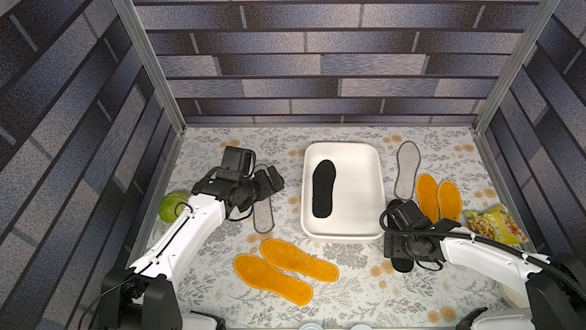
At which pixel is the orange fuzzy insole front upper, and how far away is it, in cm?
(280, 255), 90.1 cm
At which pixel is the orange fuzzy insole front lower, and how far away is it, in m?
(254, 271), 0.872 m
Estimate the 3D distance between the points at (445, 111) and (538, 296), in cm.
90.6
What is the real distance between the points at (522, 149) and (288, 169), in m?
0.78
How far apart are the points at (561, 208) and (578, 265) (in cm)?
49.8
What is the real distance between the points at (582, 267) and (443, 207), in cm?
54.6
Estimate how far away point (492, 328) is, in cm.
59.4
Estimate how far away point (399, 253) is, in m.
0.81
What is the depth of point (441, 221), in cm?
67.2
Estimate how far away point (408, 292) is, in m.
0.84
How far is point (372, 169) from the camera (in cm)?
107.5
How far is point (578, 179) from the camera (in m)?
0.80
